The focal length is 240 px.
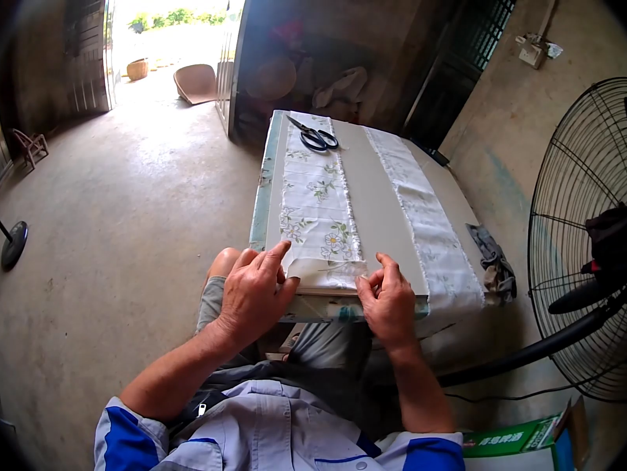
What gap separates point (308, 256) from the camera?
0.395 m

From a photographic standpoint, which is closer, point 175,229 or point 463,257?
point 463,257

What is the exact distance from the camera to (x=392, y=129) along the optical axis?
5.566ft

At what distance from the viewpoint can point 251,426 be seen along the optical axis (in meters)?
0.247

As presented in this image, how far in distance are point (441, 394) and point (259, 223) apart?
42.7 centimetres

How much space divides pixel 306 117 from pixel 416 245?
50.5cm

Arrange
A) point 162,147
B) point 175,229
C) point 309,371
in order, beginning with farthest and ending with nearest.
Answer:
point 162,147 > point 175,229 > point 309,371

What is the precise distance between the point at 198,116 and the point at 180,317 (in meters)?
1.619

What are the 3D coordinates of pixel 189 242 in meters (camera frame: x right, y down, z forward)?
(-0.586, 0.033, 1.038)

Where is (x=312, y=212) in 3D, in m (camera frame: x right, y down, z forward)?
(-0.002, -0.043, 0.456)

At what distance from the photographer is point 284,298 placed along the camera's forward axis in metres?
0.322

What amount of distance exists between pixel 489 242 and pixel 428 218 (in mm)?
198

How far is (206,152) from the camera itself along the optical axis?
1447 mm

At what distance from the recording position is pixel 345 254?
416 mm

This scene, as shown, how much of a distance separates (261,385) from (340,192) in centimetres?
41.5

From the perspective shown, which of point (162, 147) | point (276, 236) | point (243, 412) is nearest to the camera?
point (243, 412)

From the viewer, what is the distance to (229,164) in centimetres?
142.0

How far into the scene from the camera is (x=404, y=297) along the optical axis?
311 millimetres

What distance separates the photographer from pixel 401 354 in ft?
0.956

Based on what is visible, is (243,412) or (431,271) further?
(431,271)

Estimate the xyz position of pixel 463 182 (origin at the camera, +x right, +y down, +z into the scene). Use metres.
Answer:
(0.602, -0.216, 0.822)

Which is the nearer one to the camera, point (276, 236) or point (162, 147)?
point (276, 236)

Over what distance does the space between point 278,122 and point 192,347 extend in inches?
24.16
